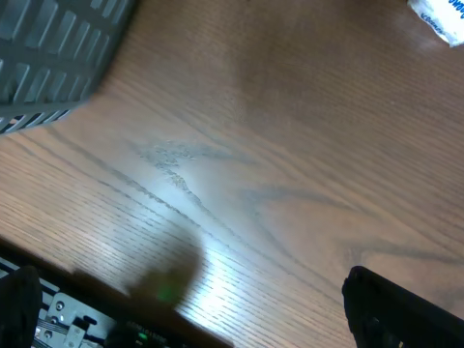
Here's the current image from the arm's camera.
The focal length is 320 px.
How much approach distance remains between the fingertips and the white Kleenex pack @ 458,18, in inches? 7.5
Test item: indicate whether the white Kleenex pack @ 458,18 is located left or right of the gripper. right
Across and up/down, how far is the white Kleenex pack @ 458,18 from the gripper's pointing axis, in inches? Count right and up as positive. [7.9, 2.9]
